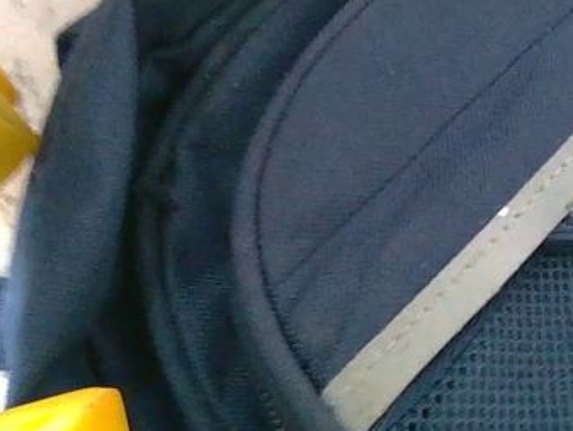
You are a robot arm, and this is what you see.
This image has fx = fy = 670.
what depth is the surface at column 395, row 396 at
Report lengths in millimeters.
about 108 mm
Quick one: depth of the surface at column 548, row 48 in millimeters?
about 134 mm
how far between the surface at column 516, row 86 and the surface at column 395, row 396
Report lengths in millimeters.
about 66 mm
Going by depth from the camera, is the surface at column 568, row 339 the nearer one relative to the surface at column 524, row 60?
yes
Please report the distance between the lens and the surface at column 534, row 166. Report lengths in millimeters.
about 123 mm
